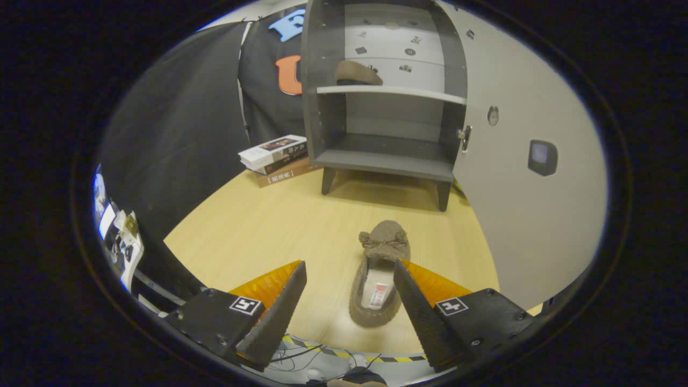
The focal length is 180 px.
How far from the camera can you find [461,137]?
0.948 feet

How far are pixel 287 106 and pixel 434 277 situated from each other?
3.207 ft

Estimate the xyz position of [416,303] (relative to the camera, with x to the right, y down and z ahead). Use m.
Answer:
(0.041, 0.072, 0.084)

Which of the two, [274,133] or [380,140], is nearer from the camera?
[380,140]

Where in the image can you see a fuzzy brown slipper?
[379, 279]

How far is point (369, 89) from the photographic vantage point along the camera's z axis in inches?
11.85

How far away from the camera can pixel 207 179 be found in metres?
0.781

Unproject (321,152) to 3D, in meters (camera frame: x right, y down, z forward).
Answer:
(-0.076, -0.146, 0.452)

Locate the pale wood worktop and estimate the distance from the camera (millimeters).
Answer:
[258,231], 381 millimeters

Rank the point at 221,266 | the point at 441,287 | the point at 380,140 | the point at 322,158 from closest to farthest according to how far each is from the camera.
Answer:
the point at 441,287 → the point at 221,266 → the point at 322,158 → the point at 380,140

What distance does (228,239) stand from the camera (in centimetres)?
35.2

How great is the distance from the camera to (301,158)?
0.638 meters

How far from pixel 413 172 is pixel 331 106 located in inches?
12.44

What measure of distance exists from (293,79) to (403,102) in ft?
1.892

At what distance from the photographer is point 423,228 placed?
394mm

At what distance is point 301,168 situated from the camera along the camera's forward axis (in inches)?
24.07

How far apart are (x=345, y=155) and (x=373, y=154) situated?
0.074 metres

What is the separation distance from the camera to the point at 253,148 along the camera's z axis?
23.06 inches

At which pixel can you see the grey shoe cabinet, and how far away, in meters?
(385, 91), 0.293 meters

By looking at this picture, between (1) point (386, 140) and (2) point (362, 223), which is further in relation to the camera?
(1) point (386, 140)
